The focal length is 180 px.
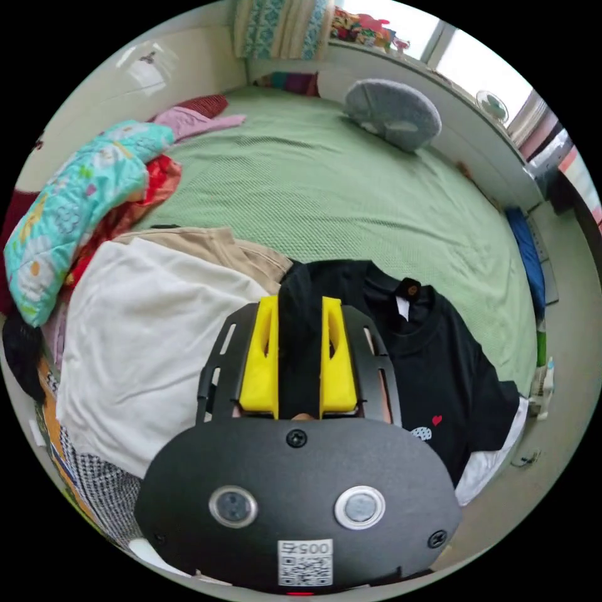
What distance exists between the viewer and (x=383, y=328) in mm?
274

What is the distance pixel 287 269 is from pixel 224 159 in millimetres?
433

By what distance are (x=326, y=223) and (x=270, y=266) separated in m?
0.181

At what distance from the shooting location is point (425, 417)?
248 mm

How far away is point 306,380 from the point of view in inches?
9.15

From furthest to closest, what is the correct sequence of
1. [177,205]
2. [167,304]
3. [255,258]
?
1. [177,205]
2. [255,258]
3. [167,304]

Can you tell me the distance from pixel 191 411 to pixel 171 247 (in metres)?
0.190

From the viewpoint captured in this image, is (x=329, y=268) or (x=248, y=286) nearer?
(x=248, y=286)

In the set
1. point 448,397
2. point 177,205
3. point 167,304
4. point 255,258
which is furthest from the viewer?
point 177,205

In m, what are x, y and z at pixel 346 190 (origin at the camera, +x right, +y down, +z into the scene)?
(0.108, -0.266, 0.369)

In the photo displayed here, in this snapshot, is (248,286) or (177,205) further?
(177,205)

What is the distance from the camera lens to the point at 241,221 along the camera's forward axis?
12.28 inches

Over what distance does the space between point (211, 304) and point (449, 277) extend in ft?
1.624

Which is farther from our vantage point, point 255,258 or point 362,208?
point 362,208

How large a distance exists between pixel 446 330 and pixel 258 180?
1.753 ft

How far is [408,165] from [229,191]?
2.244 ft

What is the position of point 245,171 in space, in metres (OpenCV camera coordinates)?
(-0.141, -0.327, 0.363)

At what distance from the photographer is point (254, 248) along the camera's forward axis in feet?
0.699

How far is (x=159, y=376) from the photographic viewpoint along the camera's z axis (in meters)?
0.141

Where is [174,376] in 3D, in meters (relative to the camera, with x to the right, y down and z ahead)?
(-0.134, 0.079, 0.148)

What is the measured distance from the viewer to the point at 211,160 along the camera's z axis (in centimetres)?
37.1

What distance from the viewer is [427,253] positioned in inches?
13.89

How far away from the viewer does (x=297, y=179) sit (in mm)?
363
